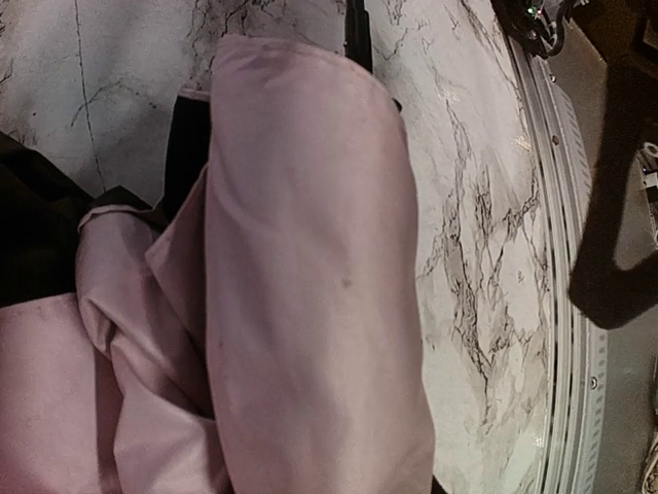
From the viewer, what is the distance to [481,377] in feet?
0.475

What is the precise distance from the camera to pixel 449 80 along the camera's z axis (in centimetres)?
17.0

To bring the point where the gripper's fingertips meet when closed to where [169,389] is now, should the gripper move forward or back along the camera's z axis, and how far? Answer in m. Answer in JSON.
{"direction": "back", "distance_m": 0.045}

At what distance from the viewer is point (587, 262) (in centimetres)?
7.1

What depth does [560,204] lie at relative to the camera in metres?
0.219

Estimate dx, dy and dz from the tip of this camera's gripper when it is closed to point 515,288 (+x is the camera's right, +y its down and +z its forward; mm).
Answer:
(94, -35, 74)

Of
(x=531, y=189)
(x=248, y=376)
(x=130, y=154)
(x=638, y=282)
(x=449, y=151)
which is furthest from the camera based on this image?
(x=531, y=189)

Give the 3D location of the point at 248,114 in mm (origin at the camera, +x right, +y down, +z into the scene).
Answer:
(-11, -17, 39)

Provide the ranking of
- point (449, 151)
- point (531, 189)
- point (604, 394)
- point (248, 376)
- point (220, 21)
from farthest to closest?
point (604, 394) > point (531, 189) > point (449, 151) > point (220, 21) > point (248, 376)

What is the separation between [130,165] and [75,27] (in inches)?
2.50

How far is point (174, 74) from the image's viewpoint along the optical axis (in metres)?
0.099

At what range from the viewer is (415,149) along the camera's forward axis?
0.146 meters

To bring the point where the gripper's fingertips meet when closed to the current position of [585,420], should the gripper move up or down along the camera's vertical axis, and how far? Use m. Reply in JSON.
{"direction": "down", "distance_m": 0.078}

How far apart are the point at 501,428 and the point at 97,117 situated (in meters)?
0.215

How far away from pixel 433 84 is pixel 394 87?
3.1 centimetres

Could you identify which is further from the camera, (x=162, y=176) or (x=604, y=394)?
(x=604, y=394)

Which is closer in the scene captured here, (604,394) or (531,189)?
(531,189)

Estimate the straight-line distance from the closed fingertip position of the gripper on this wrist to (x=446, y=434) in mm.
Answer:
64

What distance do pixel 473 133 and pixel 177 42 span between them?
0.149 m

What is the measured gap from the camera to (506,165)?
18.2 cm

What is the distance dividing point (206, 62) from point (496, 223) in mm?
152

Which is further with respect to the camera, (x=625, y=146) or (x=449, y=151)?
(x=449, y=151)

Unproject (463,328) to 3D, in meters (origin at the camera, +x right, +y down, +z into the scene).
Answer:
(0.056, 0.032, 0.142)

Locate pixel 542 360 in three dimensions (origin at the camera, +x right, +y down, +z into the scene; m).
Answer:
(0.122, 0.063, 0.174)

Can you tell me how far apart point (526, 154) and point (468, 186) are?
8.0 centimetres

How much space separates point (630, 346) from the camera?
0.283 metres

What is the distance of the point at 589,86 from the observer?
35.5 cm
